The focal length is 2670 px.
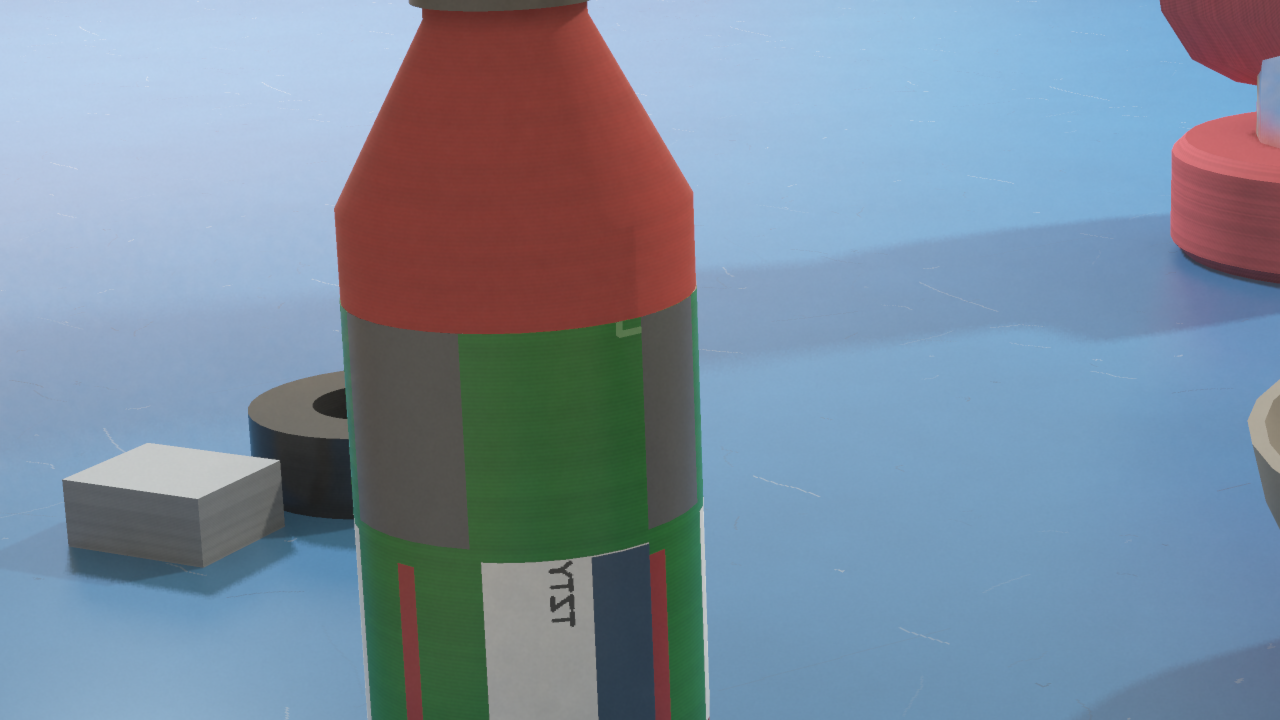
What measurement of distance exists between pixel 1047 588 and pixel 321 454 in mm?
167

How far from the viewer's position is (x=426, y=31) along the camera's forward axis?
1.356ft

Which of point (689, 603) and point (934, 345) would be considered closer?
point (689, 603)

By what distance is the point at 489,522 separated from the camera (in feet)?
1.35

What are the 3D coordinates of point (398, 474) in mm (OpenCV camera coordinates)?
(-38, 18, 416)

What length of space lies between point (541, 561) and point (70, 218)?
0.57m

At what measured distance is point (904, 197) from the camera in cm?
92.8

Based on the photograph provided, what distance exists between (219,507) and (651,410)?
0.617 feet

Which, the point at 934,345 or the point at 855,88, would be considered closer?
the point at 934,345

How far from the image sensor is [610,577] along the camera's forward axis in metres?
0.42

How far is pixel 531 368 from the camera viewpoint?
0.40 meters

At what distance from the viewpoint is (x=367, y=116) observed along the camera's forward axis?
1133mm

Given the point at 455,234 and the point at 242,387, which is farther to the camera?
the point at 242,387

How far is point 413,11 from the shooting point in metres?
1.46

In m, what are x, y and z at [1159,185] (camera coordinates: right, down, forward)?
(0.182, -0.061, 0.933)

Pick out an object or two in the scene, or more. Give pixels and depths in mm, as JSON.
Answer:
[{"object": "block", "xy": [174, 504], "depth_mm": 573}]

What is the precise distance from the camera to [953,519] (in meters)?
0.59

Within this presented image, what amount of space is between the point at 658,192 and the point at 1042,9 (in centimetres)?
100.2
